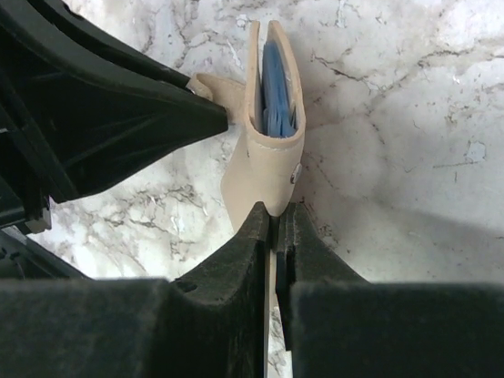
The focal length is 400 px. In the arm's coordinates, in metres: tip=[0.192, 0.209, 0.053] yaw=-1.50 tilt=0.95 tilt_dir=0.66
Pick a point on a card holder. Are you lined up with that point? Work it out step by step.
Card holder: at (260, 168)
Where the gripper would land if lowered vertically: (339, 191)
Error right in the image ~ -0.001 m
Error up in the image ~ 0.018 m
Image right, in the arm's axes = (cos(yaw), sin(yaw)) = (cos(-1.50), sin(-1.50)) = (0.071, -0.997)
Image up, in the arm's axes = (-sin(yaw), cos(yaw)) = (0.997, 0.071)
Move = error right * image right + error up * image up = -0.001 * (0.071, -0.997) + 0.018 * (0.997, 0.071) = (0.018, 0.002) m
Goal = tip + move = (0.192, 0.209) + (0.018, 0.002) = (0.210, 0.211) m
Distance to move = sqrt(0.018**2 + 0.002**2) = 0.018 m
Lined up (within 0.02 m)? 0.018 < 0.02, so yes
